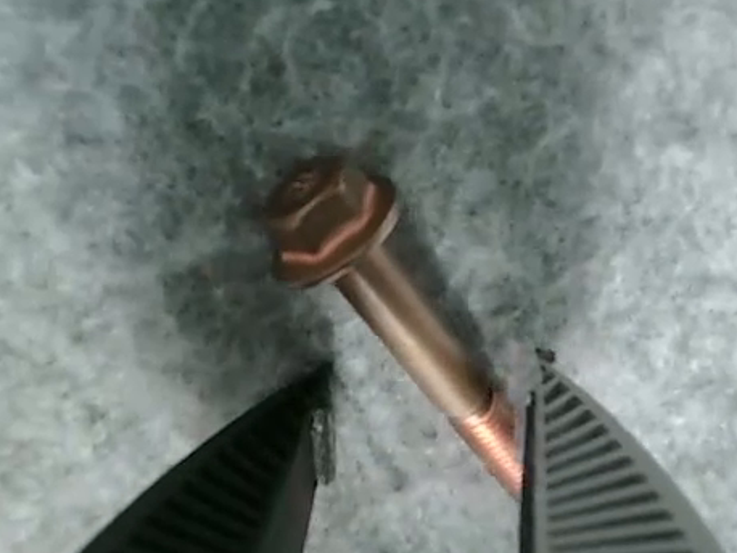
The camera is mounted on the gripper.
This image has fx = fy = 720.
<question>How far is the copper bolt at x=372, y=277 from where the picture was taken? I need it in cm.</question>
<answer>11 centimetres</answer>
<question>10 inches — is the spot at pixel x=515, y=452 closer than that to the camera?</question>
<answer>Yes</answer>
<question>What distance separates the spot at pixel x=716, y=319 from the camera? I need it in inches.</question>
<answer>5 inches</answer>
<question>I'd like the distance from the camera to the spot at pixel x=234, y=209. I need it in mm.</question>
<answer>108 millimetres</answer>
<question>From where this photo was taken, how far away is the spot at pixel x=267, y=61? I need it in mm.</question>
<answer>102 millimetres</answer>
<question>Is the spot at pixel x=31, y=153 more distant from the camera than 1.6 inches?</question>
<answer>Yes</answer>
